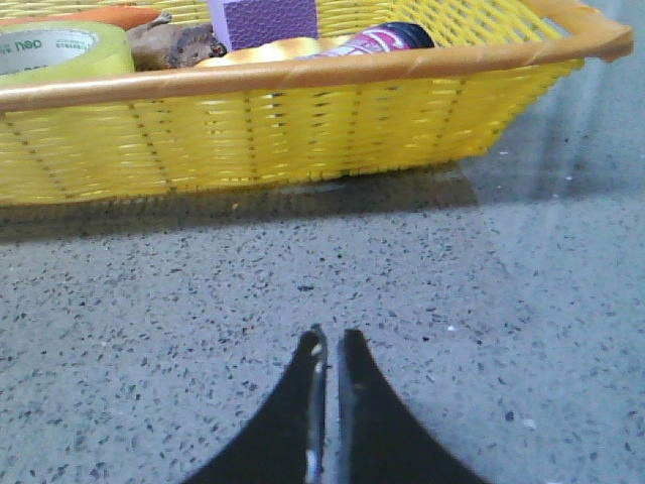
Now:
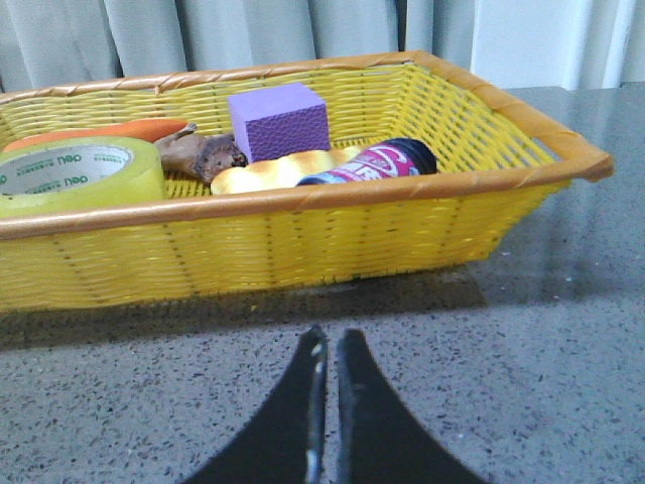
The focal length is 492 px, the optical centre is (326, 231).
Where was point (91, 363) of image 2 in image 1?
[61, 259]
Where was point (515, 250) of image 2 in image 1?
[514, 149]
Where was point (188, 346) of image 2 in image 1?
[166, 243]
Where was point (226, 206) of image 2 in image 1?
[198, 80]
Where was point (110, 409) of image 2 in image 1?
[82, 304]
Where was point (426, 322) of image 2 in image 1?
[418, 220]
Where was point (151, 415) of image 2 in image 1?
[126, 309]
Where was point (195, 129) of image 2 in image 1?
[169, 20]
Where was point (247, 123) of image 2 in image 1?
[225, 6]
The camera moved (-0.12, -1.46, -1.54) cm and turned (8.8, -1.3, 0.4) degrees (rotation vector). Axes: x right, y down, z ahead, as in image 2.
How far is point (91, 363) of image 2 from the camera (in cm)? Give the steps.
Match in image 1: (61, 259)
Lens distortion: small
Corrected for the turn = (61, 259) rotated by (-8.8, 1.3, -0.4) degrees = (70, 337)
Disparity in y = 337 - 363 = -26 px
Pixels from centre = 337 - 231 = 106 px
Depth = (focal length * move down - pixels from centre * move ahead) / disparity = (492 * (-1.46) - 106 * (-1.54)) / (-26) = (-718.32 - (-163.24)) / (-26) = -555.08 / (-26) = 21.3 cm
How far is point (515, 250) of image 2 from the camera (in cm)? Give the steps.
Match in image 1: (514, 149)
Lens distortion: small
Corrected for the turn = (514, 149) rotated by (-8.8, 1.3, -0.4) degrees = (524, 224)
Disparity in y = 224 - 250 = -26 px
Pixels from centre = 224 - 231 = -7 px
Depth = (focal length * move down - pixels from centre * move ahead) / disparity = (492 * (-1.46) - (-7) * (-1.54)) / (-26) = (-718.32 - 10.78) / (-26) = -729.1 / (-26) = 28.0 cm
